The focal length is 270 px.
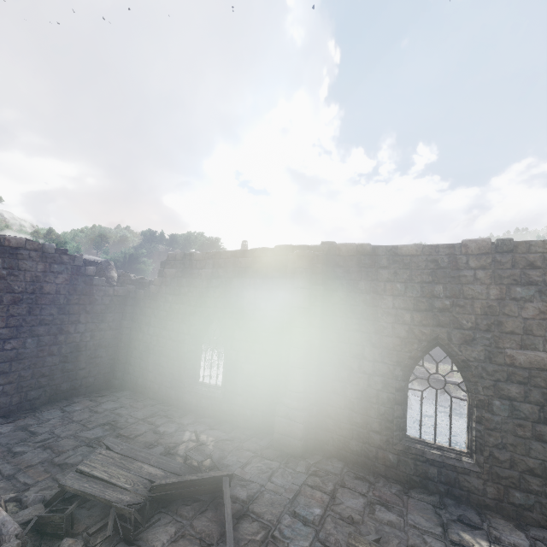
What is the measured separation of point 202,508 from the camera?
6.35 m

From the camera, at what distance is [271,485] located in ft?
23.6

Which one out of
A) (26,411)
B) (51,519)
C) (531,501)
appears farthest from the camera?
(26,411)

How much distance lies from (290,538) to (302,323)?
5223 millimetres

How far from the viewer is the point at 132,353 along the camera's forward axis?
534 inches

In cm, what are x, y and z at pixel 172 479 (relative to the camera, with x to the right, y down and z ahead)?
(-231, 468, 623)

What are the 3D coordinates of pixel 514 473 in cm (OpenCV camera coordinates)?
(591, 493, 672)

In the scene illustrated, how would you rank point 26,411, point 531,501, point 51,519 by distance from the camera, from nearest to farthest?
point 51,519 < point 531,501 < point 26,411

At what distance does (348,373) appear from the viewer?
8.84 meters

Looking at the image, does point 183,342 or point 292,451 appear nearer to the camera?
point 292,451

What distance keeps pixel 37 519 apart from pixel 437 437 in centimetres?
2659

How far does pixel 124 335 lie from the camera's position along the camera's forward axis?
13664 mm

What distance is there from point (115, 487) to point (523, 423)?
32.3ft

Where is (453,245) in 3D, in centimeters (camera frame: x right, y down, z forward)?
(518, -80, 787)

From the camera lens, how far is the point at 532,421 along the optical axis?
263 inches

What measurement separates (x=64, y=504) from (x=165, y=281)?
27.7 ft

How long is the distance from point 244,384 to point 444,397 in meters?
27.5

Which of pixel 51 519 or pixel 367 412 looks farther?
pixel 367 412

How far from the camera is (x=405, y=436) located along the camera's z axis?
807cm

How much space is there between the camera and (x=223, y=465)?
800 cm

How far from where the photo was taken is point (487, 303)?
7.35 metres

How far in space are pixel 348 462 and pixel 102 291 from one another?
12.4 m

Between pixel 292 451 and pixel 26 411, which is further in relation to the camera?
pixel 26 411
